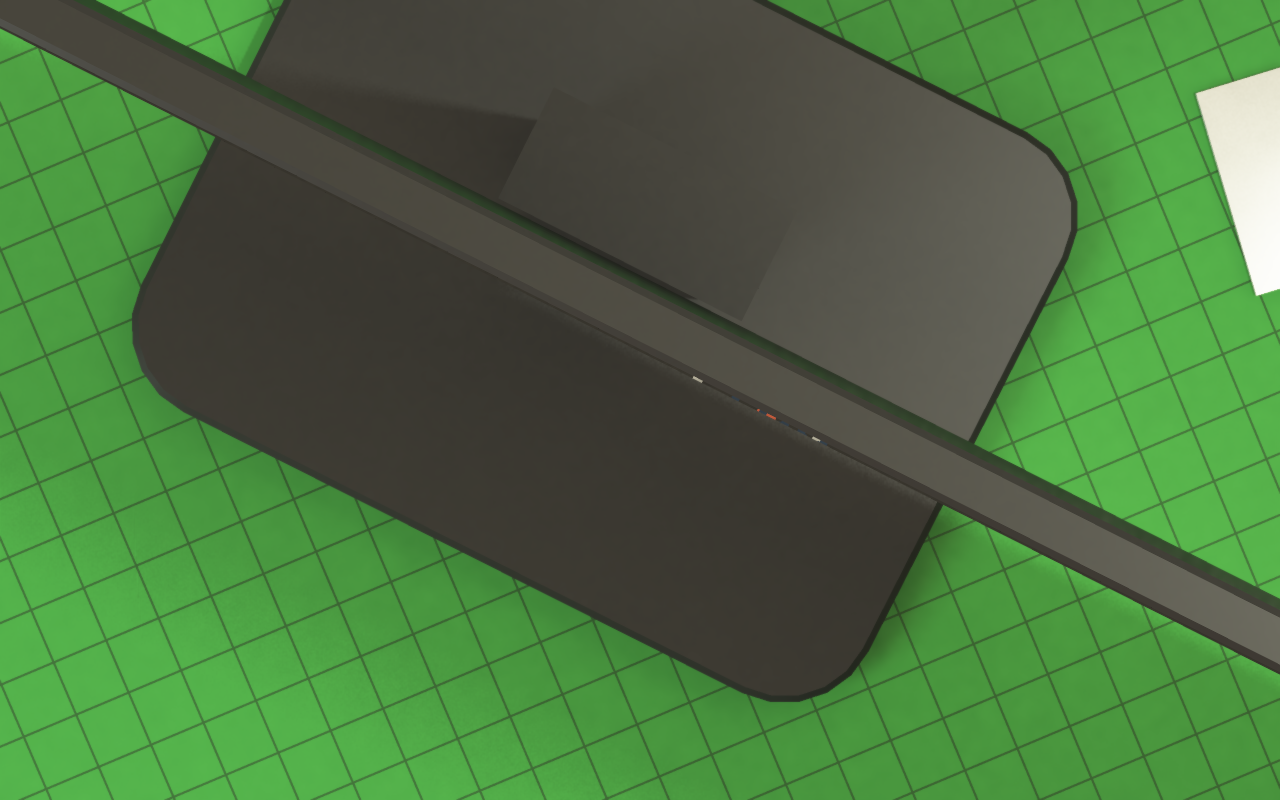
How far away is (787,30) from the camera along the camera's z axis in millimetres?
1074

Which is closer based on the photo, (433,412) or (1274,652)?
(1274,652)

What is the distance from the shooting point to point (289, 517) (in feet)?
3.568

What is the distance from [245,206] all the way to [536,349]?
0.087m

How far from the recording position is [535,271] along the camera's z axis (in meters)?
0.571

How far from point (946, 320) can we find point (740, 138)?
0.074 metres

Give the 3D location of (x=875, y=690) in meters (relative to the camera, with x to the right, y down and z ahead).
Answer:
(0.064, 0.079, 1.091)

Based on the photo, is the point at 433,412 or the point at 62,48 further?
the point at 433,412

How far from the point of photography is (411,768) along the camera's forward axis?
1.091 meters

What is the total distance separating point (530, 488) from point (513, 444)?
13mm

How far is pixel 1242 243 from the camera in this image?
3.560 feet

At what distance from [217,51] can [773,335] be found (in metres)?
0.169

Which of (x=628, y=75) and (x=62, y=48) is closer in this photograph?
(x=62, y=48)

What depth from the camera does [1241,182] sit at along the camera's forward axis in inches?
42.70

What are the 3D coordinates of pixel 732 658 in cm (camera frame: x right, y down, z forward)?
(2.5, 7.0, 108.0)

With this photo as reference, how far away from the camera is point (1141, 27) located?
108.5cm

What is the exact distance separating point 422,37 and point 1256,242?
23.3 centimetres

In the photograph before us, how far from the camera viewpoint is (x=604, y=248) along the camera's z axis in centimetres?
80.6

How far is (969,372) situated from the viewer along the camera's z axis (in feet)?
3.537

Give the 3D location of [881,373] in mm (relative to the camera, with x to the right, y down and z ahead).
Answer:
(65, -7, 1078)

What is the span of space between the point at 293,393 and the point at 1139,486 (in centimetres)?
23.1
